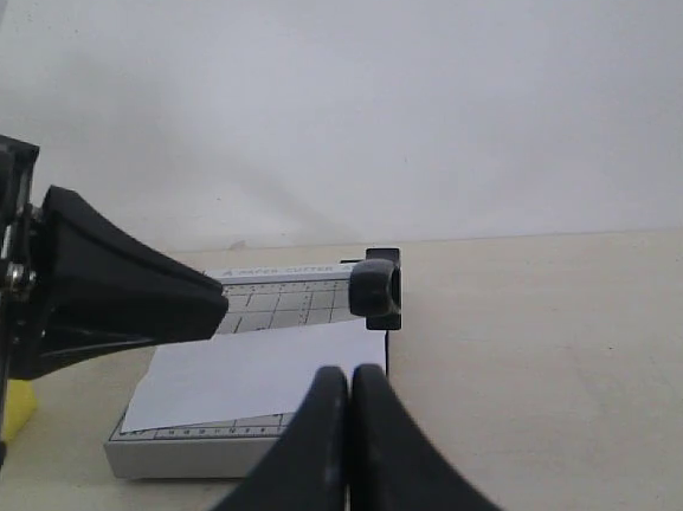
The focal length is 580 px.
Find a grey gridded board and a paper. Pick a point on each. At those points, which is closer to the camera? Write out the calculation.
Grey gridded board: at (271, 298), depth ≈ 52.7 cm
Paper: at (257, 373), depth ≈ 42.8 cm
Compare the depths: 42.8 < 52.7
Answer: paper
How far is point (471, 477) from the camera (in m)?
0.373
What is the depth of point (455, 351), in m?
0.492
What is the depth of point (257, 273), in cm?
55.9
